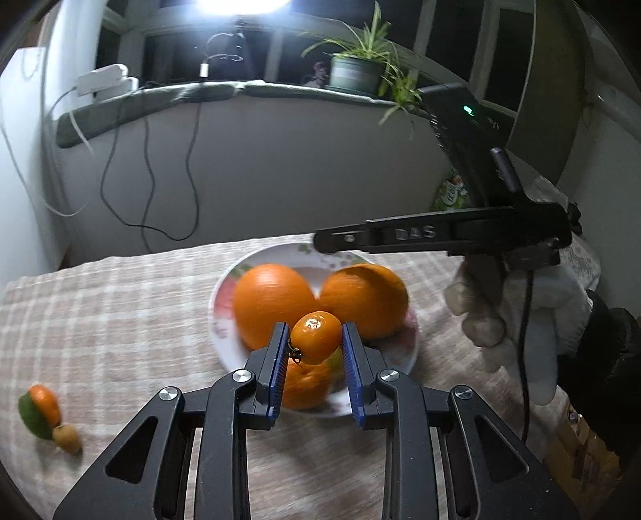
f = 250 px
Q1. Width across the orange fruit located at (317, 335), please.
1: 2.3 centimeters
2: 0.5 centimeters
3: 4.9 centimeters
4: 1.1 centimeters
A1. 1

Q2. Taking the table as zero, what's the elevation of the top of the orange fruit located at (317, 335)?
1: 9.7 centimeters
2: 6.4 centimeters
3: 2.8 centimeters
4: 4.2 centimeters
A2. 1

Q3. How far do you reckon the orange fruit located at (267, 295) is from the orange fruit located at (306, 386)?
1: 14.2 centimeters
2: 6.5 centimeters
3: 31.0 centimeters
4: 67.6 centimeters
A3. 2

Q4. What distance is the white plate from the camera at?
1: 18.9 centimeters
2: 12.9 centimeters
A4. 1

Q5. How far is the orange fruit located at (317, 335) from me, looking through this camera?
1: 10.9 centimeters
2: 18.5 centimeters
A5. 1

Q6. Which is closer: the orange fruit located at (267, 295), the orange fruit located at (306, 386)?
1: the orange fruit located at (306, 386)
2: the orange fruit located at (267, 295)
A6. 1

